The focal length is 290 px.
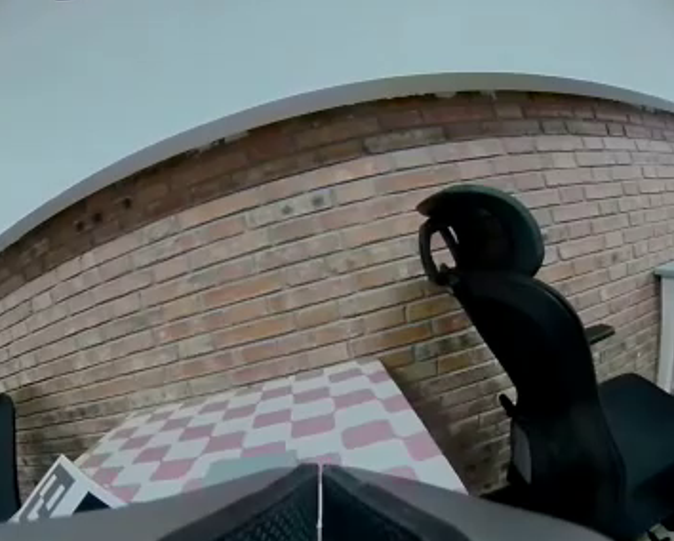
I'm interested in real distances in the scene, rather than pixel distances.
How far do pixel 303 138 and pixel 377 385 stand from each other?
66.0 cm

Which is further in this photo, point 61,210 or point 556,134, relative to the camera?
point 556,134

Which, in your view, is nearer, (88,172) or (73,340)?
(88,172)

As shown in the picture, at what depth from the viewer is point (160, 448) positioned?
0.469 m

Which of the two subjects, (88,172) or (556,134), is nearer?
(88,172)

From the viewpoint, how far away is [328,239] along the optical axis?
769 mm

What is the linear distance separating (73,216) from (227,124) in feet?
1.934

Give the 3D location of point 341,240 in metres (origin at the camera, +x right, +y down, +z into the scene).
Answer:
(0.013, -0.079, 0.771)

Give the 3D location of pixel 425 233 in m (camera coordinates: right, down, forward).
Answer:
(0.168, -0.073, 0.544)

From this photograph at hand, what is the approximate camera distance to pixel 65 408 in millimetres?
700

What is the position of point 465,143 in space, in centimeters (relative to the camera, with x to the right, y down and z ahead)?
(37.3, -37.7, 79.8)

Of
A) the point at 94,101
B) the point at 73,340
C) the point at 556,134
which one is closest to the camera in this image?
the point at 94,101

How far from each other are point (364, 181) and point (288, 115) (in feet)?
0.854

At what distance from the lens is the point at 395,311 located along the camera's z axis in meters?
0.779

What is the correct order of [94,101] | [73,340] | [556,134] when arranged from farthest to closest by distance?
1. [556,134]
2. [73,340]
3. [94,101]

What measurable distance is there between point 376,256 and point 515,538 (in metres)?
0.743

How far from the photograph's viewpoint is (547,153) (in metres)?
0.818

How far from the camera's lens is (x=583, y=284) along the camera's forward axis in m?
0.824

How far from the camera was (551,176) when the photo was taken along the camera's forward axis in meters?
0.818

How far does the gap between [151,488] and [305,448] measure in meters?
0.279

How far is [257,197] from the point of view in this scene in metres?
0.758

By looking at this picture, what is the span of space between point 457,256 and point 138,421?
3.017 feet

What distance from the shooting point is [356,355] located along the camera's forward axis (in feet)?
2.525
